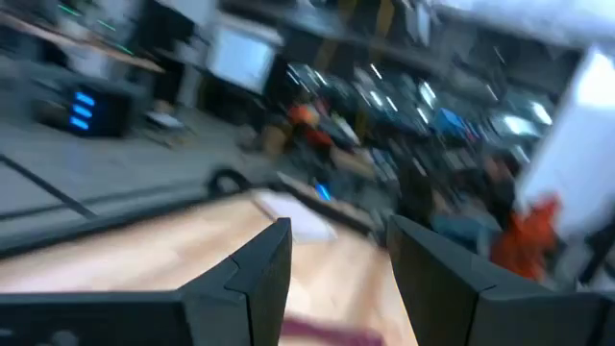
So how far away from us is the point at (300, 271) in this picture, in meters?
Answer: approx. 0.51 m
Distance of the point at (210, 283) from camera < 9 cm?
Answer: yes
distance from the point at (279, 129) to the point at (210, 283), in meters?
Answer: approx. 4.88 m
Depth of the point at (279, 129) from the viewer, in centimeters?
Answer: approx. 486 cm
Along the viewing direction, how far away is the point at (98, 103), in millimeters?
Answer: approx. 3106 mm
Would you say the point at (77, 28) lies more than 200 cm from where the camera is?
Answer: yes
